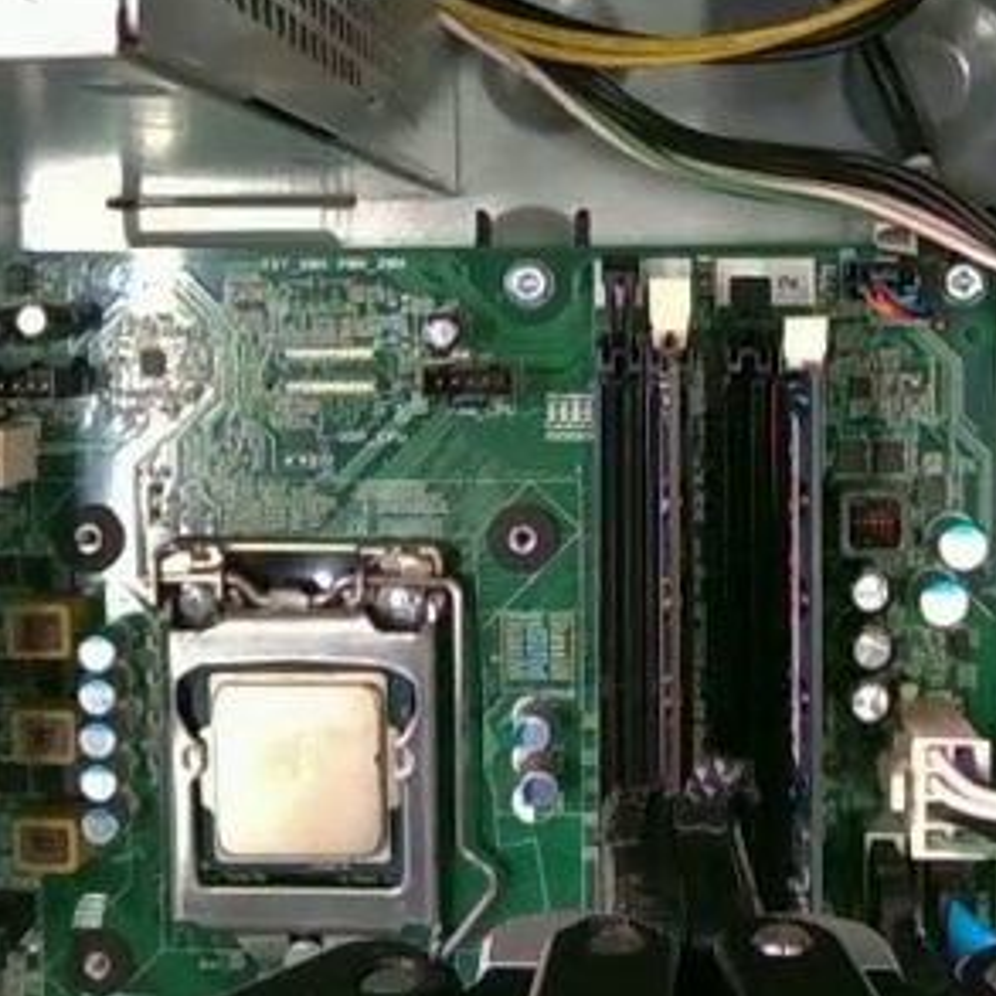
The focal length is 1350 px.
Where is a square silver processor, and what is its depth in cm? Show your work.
Pixel: (294, 742)
Opposite edges: (295, 674), (295, 861)
Apparent size = 861 - 674 = 187 px
Real size ≈ 3.2 cm
Distance from the camera = focal length · real size / apparent size = 1350 · 3.2 / 187 = 23.1 cm
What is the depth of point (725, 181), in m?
0.225
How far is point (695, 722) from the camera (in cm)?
22.2
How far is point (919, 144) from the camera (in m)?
0.231
